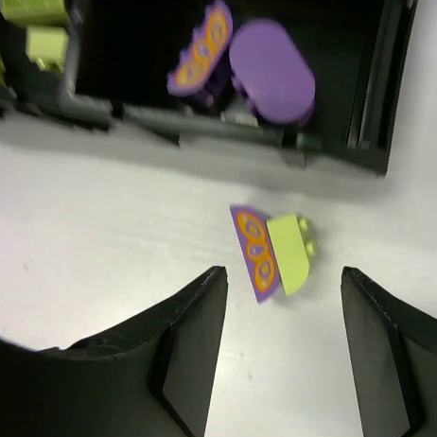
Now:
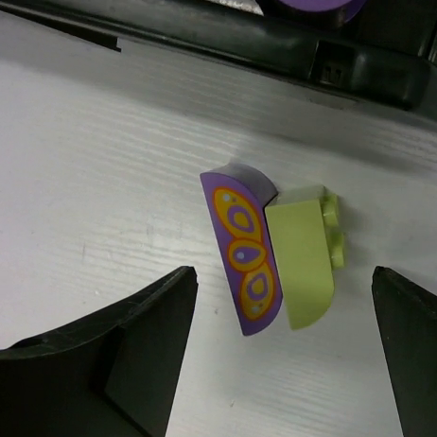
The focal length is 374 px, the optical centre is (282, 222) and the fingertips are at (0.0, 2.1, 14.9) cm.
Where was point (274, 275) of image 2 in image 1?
[274, 262]
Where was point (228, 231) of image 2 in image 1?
[246, 236]
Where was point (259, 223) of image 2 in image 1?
[264, 231]
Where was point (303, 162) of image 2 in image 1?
[285, 202]
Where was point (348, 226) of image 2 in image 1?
[314, 235]
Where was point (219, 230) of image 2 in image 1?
[241, 236]
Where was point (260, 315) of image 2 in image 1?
[267, 287]
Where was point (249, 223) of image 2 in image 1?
[258, 232]
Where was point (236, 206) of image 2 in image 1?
[250, 222]
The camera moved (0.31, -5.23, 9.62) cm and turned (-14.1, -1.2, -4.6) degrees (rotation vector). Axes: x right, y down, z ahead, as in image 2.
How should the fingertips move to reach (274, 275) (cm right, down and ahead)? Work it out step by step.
Match in image 1: (274, 262)
Lens distortion: small
With the camera's turn undone = (274, 262) rotated by (14.1, 1.2, 4.6) degrees = (282, 169)
Shift in y = 169 − 275 = -106 px
Pixels from centre = 169 − 222 = -53 px
Depth = (focal length × move down − pixels from centre × move ahead) / shift = (374 × (-5.23) − (-53) × 9.62) / (-106) = (-1956.02 − (-509.86)) / (-106) = -1446.16 / (-106) = 13.6 cm
Right of the camera = (x − centre x) × depth / focal length = (274 − 282) × 13.6 / 374 = -0.3 cm
Down from the camera = (y − centre y) × depth / focal length = (275 − 222) × 13.6 / 374 = 1.9 cm
Offset = (right, down, depth) − fingertips = (-0.3, 1.9, 13.6) − (0.0, 2.1, 14.9) = (-0.3, -0.2, -1.3) cm
Is that point where the fingertips would close? maybe
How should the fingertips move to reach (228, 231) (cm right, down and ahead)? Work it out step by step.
Match in image 1: (246, 236)
Lens distortion: small
With the camera's turn undone = (246, 236) rotated by (14.1, 1.2, 4.6) degrees = (256, 140)
Shift in y = 140 − 231 = -91 px
Pixels from centre = 140 − 222 = -82 px
Depth = (focal length × move down − pixels from centre × move ahead) / shift = (374 × (-5.23) − (-82) × 9.62) / (-91) = (-1956.02 − (-788.84)) / (-91) = -1167.18 / (-91) = 12.8 cm
Right of the camera = (x − centre x) × depth / focal length = (228 − 282) × 12.8 / 374 = -1.8 cm
Down from the camera = (y − centre y) × depth / focal length = (231 − 222) × 12.8 / 374 = 0.3 cm
Offset = (right, down, depth) − fingertips = (-1.8, 0.3, 12.8) − (0.0, 2.1, 14.9) = (-1.8, -1.8, -2.1) cm
Is that point where the fingertips would close? no
